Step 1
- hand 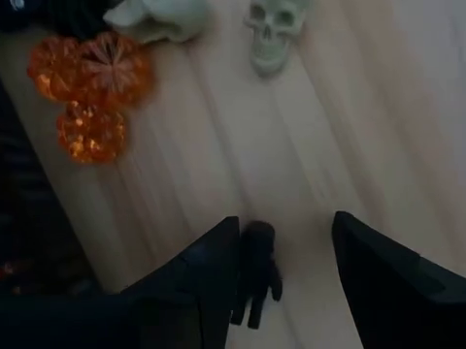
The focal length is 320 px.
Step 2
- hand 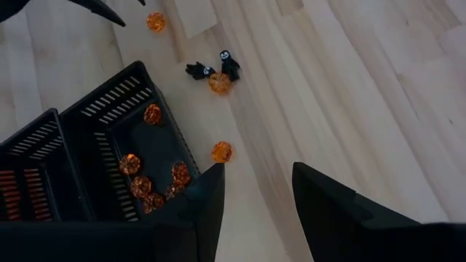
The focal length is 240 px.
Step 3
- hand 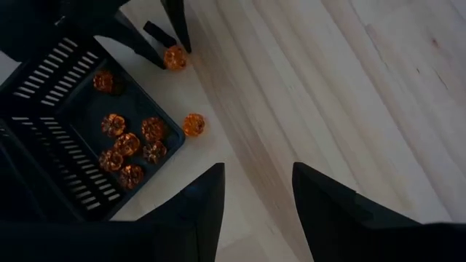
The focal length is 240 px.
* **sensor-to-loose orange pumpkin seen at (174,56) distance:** 240 mm
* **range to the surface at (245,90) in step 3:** 237 mm
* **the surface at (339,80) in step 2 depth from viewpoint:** 242 mm
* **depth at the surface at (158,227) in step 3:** 39 mm
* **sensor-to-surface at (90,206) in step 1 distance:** 125 mm
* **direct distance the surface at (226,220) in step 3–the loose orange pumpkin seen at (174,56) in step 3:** 172 mm
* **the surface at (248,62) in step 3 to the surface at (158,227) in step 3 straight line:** 220 mm
